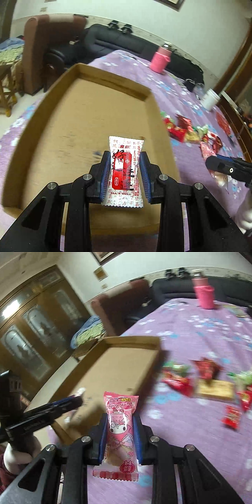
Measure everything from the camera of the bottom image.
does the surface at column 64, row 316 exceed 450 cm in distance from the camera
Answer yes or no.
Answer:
No
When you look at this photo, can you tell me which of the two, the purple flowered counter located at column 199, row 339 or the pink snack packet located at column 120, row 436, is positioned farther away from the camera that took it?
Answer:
My answer is the purple flowered counter.
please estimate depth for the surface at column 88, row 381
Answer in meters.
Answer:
Maybe 0.319 m.
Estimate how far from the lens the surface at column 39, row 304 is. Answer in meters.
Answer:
The surface at column 39, row 304 sits about 1.899 m away.
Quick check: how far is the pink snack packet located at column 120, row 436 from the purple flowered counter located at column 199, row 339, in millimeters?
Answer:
approx 307 mm
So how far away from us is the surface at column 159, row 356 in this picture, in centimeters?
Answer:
26.9 cm.
